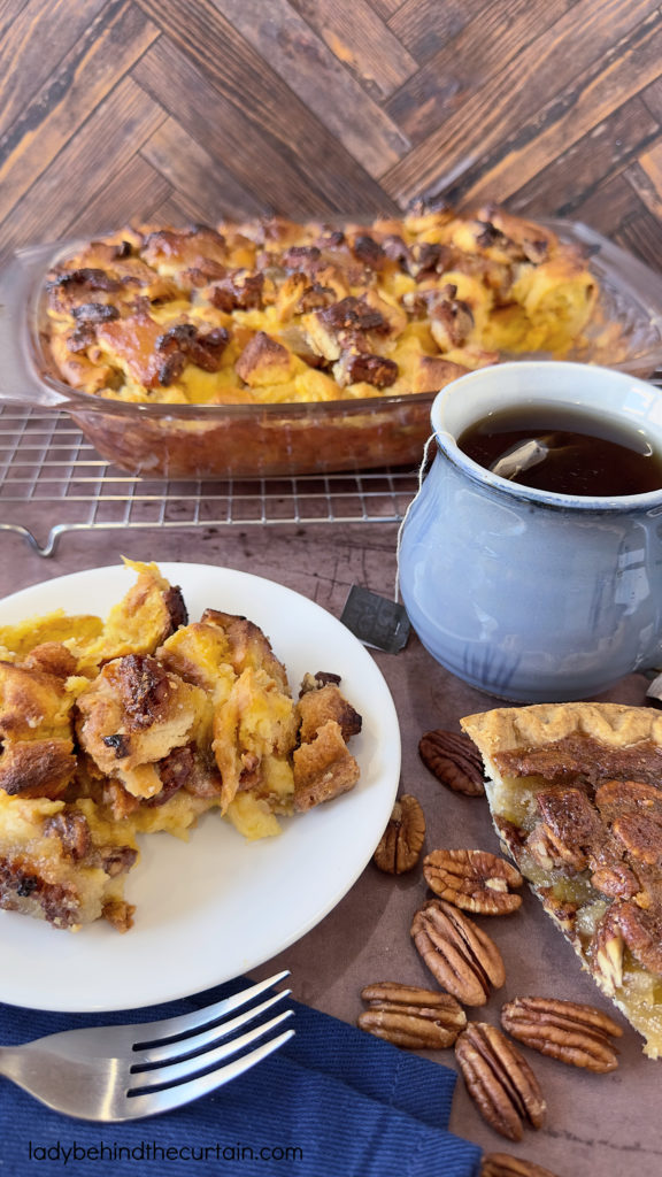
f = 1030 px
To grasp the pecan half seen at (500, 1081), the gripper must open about 1.7 centimeters.
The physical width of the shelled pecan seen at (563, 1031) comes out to 1.6 centimeters.
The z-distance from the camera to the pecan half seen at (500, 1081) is 27.0 centimeters.
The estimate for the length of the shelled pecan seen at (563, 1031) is 3.3 centimeters.
